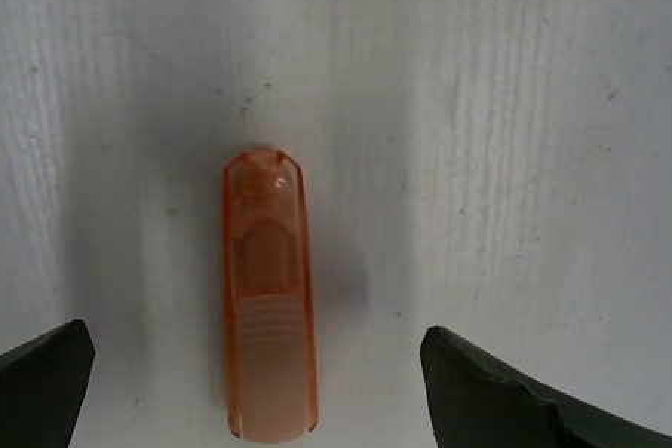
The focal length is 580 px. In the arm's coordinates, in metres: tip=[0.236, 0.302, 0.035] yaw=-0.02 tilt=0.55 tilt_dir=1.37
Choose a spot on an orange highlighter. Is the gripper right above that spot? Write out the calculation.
Orange highlighter: at (270, 316)
Where the gripper would land: (253, 330)
Gap right in the image ≈ 0.004 m
Gap up in the image ≈ 0.003 m
Image right, in the arm's axes = (cos(yaw), sin(yaw)) = (cos(-0.02), sin(-0.02)) = (1.000, -0.020)
Image up, in the arm's axes = (-sin(yaw), cos(yaw)) = (0.020, 1.000)
Move = gap right × image right + gap up × image up = 0.004 × (1.000, -0.020) + 0.003 × (0.020, 1.000) = (0.004, 0.003) m
Goal = tip + move = (0.236, 0.302) + (0.004, 0.003) = (0.240, 0.305) m
Length of the move = √(0.004² + 0.003²) = 0.005 m
Lined up (within 0.02 m)? 0.005 < 0.02, so yes
